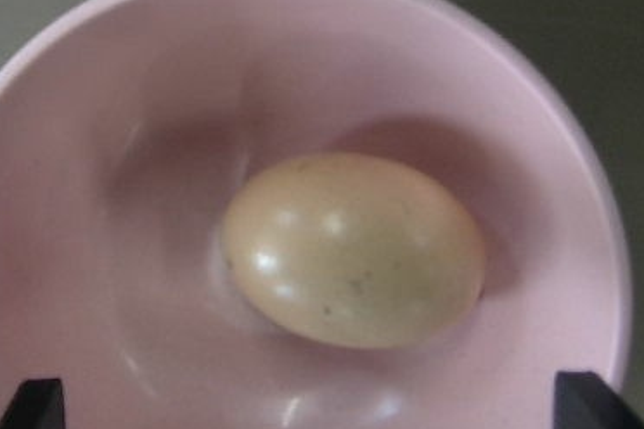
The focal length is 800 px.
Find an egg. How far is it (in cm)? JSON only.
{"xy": [348, 246], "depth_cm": 16.8}
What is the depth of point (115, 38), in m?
0.161
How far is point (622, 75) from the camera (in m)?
0.195
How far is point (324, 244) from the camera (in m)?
0.169
